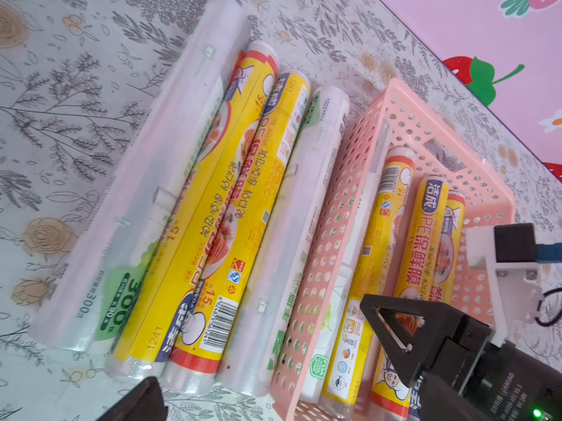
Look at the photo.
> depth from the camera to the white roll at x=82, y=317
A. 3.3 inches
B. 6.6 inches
B.
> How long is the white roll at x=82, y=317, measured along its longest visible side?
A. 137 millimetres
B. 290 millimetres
B.
